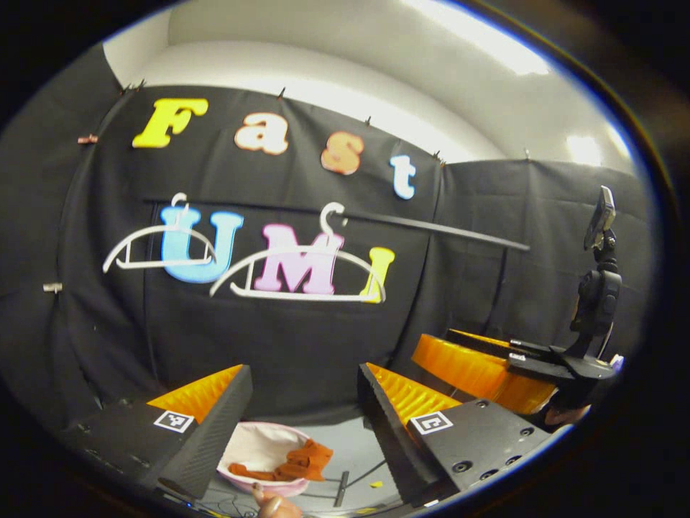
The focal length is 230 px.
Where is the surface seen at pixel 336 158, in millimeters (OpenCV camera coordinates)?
(-23, -536, 994)

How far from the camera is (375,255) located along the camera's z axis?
110.2 centimetres

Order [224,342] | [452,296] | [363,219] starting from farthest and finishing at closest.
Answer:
[452,296] → [224,342] → [363,219]

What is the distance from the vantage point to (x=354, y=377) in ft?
3.629

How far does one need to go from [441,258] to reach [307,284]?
0.749m

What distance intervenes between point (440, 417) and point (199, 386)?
132mm

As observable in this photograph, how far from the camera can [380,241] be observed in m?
1.110

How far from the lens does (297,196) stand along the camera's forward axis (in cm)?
92.2

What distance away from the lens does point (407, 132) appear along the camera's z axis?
1.488 meters

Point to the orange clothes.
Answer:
[297, 464]

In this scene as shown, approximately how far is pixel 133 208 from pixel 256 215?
530 millimetres

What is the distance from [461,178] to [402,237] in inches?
23.27

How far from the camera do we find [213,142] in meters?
0.721

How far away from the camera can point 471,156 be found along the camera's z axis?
1.712m

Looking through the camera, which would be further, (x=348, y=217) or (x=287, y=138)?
(x=287, y=138)

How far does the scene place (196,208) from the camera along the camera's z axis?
0.725 metres

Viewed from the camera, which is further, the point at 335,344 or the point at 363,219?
the point at 335,344

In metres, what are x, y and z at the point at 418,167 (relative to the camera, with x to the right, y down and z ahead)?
(0.453, -0.600, 1.217)

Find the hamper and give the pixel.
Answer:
(259, 449)
